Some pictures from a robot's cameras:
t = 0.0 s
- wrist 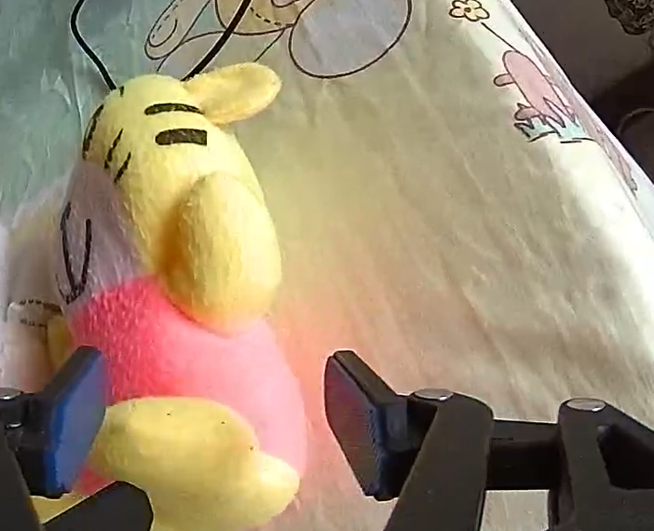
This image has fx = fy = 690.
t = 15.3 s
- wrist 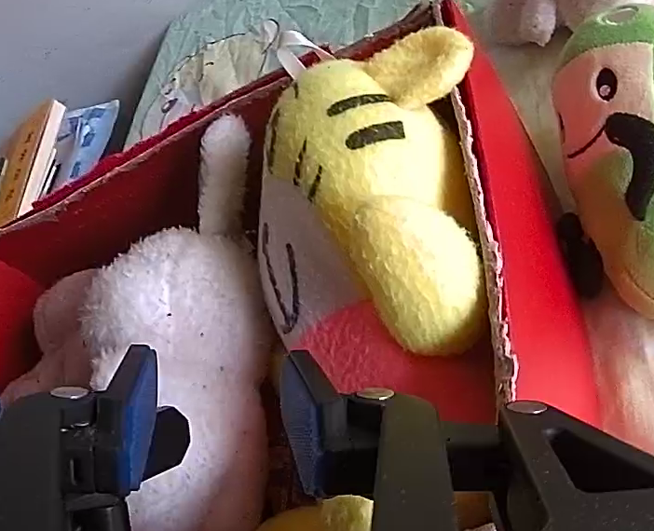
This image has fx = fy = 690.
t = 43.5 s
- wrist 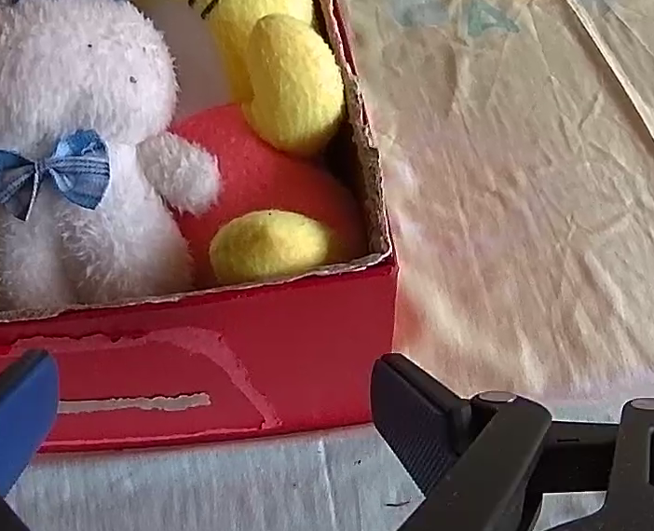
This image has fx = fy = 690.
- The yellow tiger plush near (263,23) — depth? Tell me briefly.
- The depth is 20.9 cm.
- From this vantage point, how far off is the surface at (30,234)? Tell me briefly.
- I'd estimate 20.2 cm.
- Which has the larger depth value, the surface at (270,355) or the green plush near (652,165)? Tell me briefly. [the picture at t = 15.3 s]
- I think the surface at (270,355).
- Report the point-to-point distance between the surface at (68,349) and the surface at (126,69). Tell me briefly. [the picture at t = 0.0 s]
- The distance is about 20.4 cm.
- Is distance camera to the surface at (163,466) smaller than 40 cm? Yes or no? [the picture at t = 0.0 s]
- yes
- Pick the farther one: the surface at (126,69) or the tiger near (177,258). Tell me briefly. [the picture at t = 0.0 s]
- I think the surface at (126,69).
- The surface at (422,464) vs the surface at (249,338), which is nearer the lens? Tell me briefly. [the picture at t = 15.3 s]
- Closer: the surface at (422,464)
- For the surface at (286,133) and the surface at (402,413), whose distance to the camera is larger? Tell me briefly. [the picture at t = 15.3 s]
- Farther: the surface at (286,133)
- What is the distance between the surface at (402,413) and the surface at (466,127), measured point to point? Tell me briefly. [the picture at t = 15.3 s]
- That's roughly 11.8 cm.
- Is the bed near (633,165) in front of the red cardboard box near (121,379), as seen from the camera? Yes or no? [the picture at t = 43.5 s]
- no
